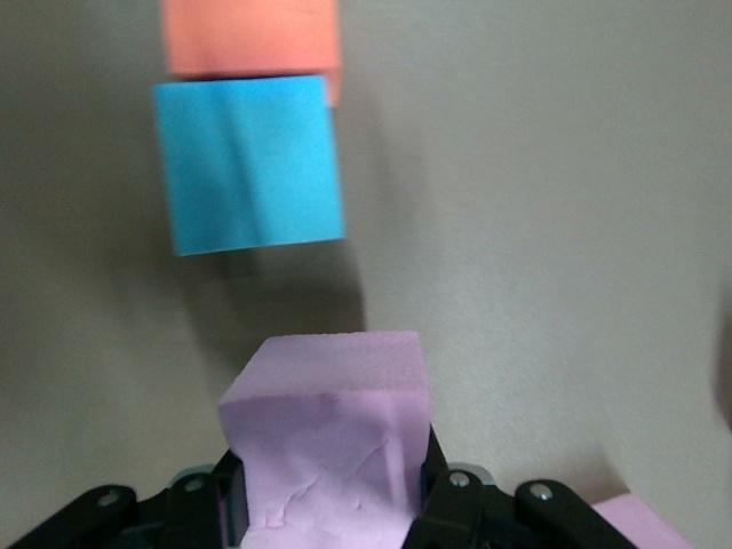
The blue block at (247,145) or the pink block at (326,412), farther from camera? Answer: The blue block
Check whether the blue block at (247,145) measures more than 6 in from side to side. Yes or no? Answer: No
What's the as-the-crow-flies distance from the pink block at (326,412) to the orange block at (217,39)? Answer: 5.1 in
